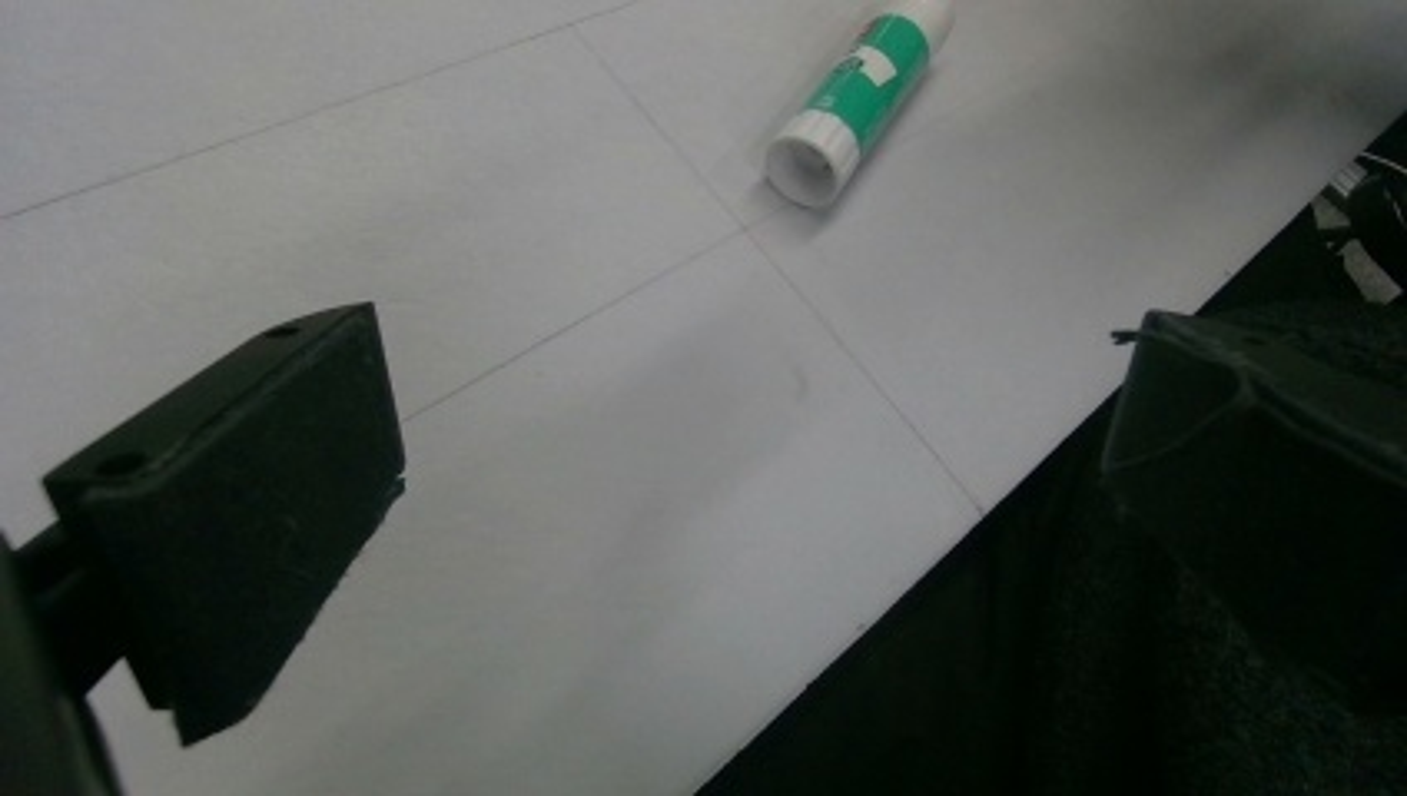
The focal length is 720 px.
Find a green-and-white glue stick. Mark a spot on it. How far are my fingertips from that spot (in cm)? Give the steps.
Where the fingertips would meet: pixel (735, 367), depth ≈ 10.8 cm
Green-and-white glue stick: pixel (827, 137), depth ≈ 20.7 cm
Forward = object depth - fingertip depth = 20.7 - 10.8 = 9.9 cm
Right of the fingertips ≈ 3.1 cm
Down from the fingertips ≈ -7.0 cm
Distance = √(forward² + right² + down²) = √(9.9² + 3.1² + (-7.0)²) = 12.5 cm
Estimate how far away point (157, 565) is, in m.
0.055
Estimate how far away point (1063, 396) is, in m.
0.220
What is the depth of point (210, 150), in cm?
18.6
